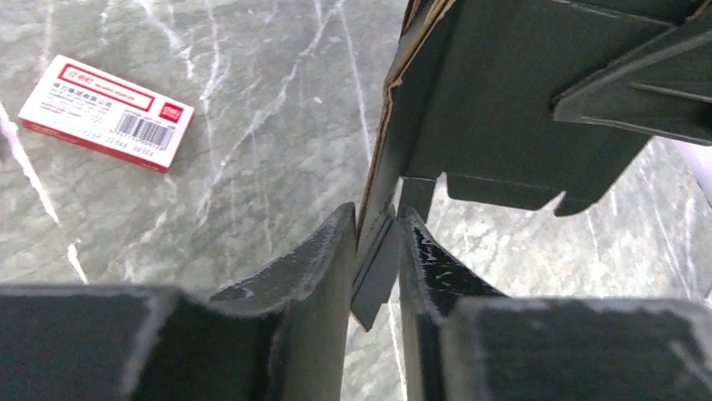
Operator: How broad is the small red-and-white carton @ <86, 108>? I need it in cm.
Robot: Looks like 3.9 centimeters.
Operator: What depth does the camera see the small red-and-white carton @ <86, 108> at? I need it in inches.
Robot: Somewhere near 8.5 inches.
